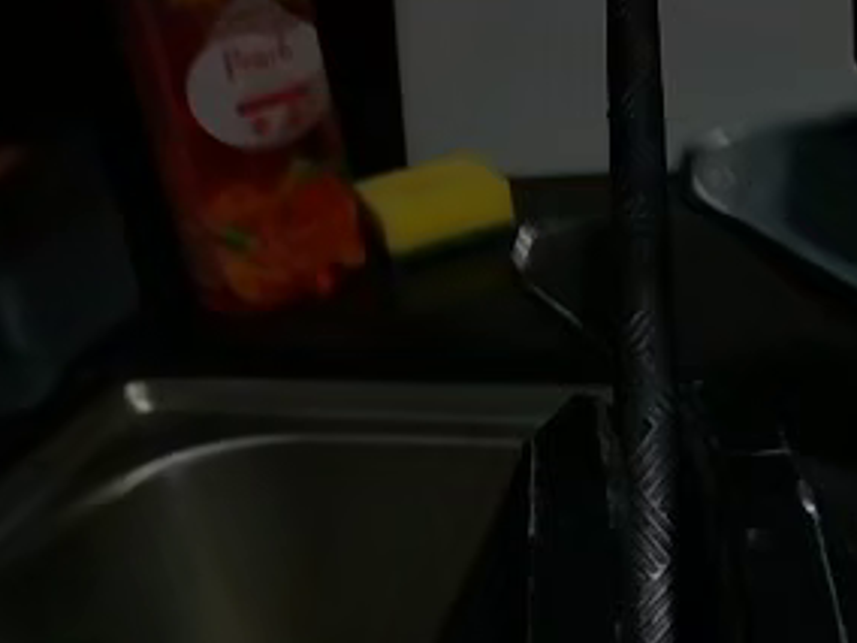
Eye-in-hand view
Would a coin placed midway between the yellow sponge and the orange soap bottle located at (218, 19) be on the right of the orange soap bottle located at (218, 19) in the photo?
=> yes
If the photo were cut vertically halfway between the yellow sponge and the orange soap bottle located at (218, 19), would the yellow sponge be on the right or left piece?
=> right
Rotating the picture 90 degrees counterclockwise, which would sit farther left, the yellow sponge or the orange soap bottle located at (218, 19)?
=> the orange soap bottle
